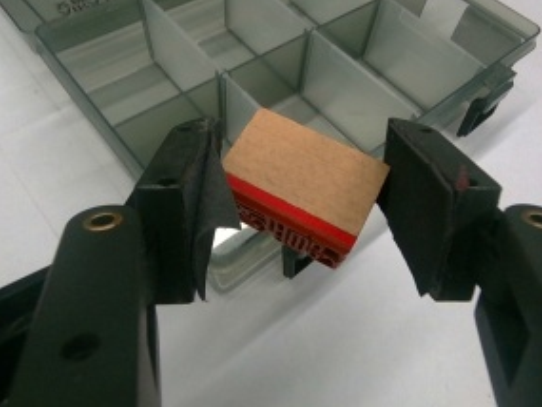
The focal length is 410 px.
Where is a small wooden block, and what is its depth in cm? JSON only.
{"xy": [305, 181], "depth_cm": 10.0}
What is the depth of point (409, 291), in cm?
16.8
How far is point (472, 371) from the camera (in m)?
0.15
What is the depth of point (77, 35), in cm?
18.1
